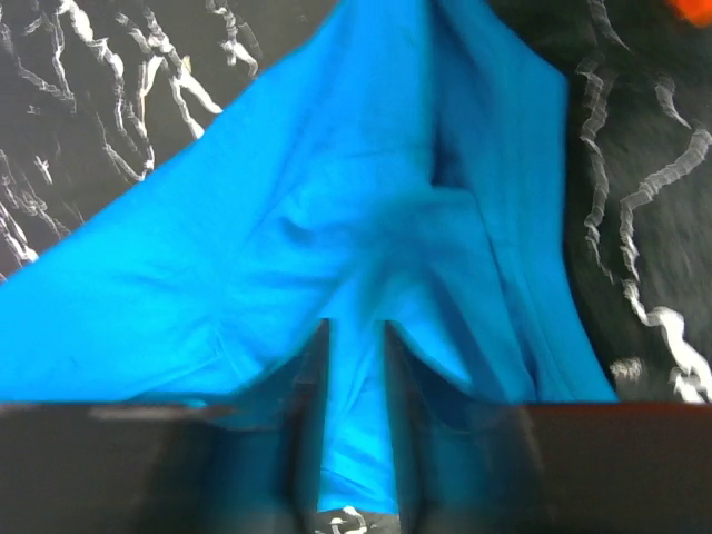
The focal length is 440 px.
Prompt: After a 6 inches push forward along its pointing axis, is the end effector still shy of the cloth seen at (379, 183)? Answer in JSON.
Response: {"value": false}

